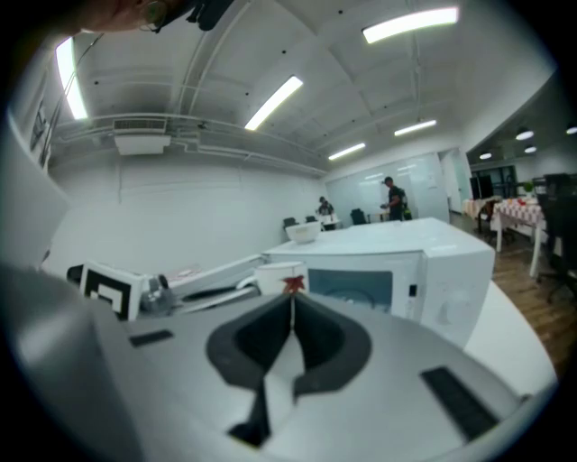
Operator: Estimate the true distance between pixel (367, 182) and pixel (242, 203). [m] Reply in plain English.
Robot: Around 4.43m.
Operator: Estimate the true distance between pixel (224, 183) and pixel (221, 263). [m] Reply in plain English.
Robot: Around 1.83m.
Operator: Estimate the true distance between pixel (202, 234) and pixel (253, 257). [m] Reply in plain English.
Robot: Around 2.80m.
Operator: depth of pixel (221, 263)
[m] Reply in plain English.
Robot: Somewhere near 2.70m.
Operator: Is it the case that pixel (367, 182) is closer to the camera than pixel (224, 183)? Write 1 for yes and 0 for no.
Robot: 0
